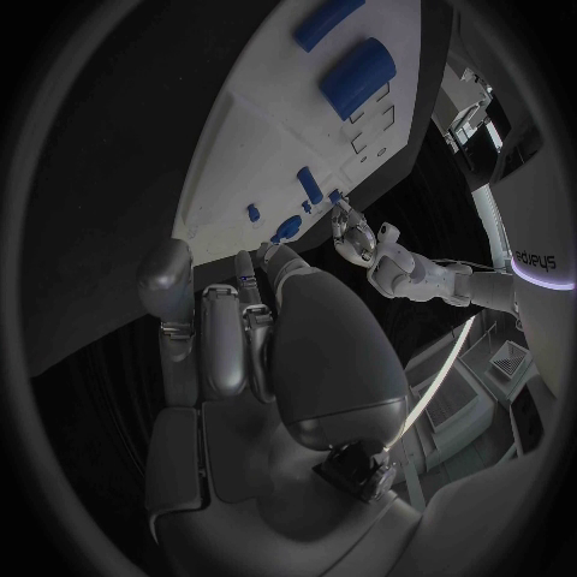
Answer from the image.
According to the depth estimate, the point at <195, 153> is 10.0 cm from the camera.
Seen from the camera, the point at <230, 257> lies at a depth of 31.6 cm.
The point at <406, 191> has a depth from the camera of 113.4 cm.
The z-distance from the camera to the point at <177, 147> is 8.8 cm.
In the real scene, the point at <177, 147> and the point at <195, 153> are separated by 1.6 cm, point to point.
